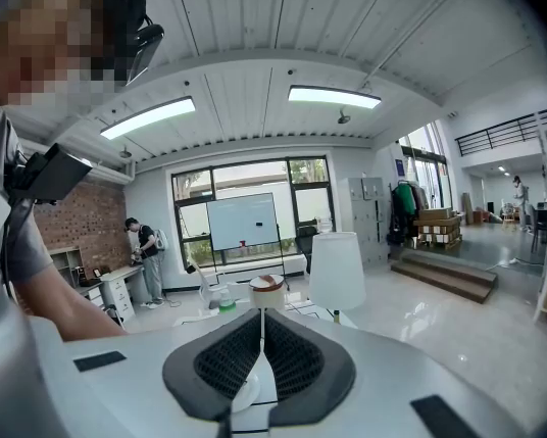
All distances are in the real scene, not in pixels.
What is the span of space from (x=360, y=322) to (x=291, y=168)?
3090 millimetres

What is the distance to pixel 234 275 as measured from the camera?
2.772m

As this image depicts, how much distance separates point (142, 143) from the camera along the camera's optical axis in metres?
2.054

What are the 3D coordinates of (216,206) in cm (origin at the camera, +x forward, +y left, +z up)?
(258.3, 98.1, 22.3)

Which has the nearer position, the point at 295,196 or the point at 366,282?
the point at 366,282

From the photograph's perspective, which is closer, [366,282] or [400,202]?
[366,282]

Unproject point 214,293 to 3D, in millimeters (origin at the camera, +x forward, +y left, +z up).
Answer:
(1361, 580, -738)

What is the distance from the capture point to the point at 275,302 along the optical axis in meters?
0.487

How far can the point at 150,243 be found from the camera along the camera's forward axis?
2.259 m

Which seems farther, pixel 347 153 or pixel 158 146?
pixel 347 153

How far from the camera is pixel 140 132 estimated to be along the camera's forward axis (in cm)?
176.8

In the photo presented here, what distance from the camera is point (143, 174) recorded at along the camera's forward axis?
2.691 m

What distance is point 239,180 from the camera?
327.1 cm

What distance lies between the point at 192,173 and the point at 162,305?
278.0 centimetres

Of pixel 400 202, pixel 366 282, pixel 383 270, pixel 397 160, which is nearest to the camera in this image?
pixel 366 282

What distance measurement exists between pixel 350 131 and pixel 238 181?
267.3 cm

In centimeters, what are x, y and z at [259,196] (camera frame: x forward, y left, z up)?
(268.7, 23.8, 39.5)

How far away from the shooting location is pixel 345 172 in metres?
3.366

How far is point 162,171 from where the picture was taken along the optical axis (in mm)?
2786

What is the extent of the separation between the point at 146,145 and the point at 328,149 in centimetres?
367.7

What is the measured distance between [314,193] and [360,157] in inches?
58.99

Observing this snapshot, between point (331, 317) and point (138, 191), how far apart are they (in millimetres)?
3947

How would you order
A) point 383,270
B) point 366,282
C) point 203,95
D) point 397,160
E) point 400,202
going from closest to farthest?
1. point 203,95
2. point 366,282
3. point 383,270
4. point 400,202
5. point 397,160
